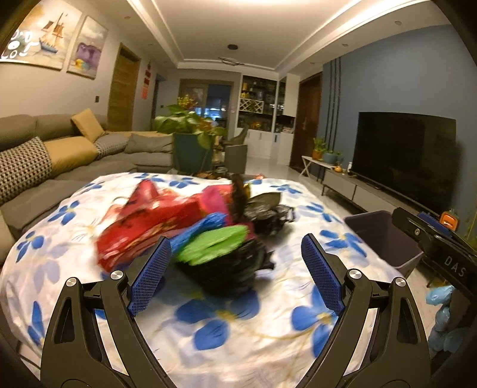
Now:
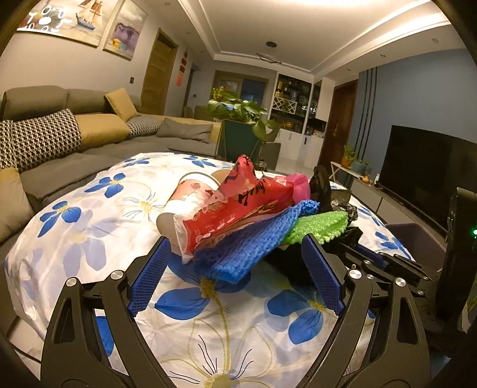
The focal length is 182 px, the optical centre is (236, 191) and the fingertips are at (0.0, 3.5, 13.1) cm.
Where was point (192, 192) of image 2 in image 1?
[112, 215]
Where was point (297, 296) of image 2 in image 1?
[204, 305]
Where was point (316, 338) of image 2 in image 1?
[223, 347]
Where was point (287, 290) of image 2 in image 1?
[195, 299]
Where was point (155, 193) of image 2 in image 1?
[98, 217]
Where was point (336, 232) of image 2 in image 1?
[223, 251]
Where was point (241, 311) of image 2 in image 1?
[151, 315]
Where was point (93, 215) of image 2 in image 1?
[52, 241]
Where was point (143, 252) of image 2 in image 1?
[85, 268]
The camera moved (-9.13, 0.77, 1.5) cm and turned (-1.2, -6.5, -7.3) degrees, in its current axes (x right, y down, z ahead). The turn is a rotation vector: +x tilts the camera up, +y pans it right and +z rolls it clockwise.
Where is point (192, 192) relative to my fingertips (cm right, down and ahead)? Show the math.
In image 1: (112, 215)
Lens distortion: too large to triangulate
Estimated depth ≈ 20.0 cm
Right of the camera = (x − centre x) × depth ÷ focal length = (192 − 236) × 20.0 ÷ 182 = -4.8 cm
Down from the camera = (y − centre y) × depth ÷ focal length = (192 − 191) × 20.0 ÷ 182 = 0.1 cm
Offset = (right, down, depth) − fingertips = (-4.8, 0.1, 20.0) − (0.0, 3.5, 13.1) = (-4.8, -3.4, 6.9) cm
Between the fingers? no
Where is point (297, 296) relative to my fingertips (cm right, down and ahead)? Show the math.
In image 1: (204, 305)
Lens distortion: too large to triangulate
Estimated depth ≈ 15.9 cm
Right of the camera ≈ 6.3 cm
Down from the camera ≈ 11.0 cm
Offset = (right, down, depth) − fingertips = (6.3, 11.0, 15.9) − (0.0, 3.5, 13.1) = (6.3, 7.5, 2.8) cm
Between the fingers? no
